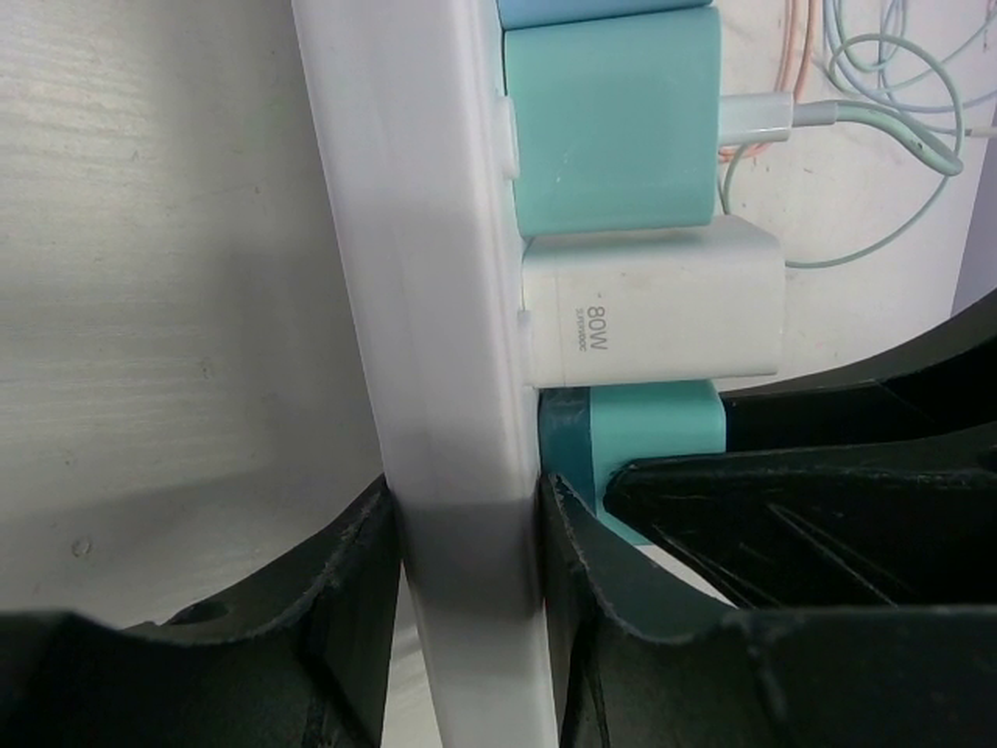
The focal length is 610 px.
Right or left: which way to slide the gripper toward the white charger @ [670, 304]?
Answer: Right.
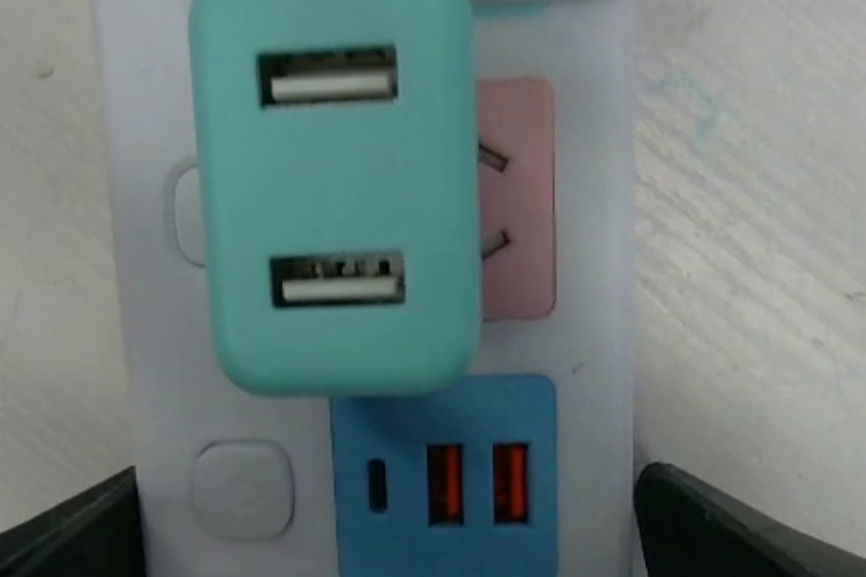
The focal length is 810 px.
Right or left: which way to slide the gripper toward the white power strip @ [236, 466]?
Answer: Left.
